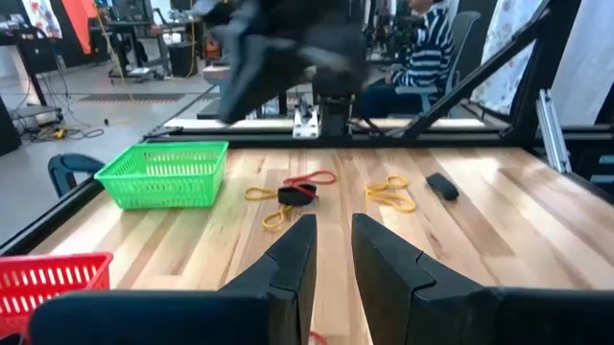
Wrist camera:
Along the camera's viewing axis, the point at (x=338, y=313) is 272 mm out.
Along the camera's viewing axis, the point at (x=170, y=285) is 302 mm out.
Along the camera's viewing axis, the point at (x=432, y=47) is 1618 mm out.
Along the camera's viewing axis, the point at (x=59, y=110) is 3446 mm out.
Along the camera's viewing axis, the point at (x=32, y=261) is 253 mm out.
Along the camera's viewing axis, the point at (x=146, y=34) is 5075 mm out.
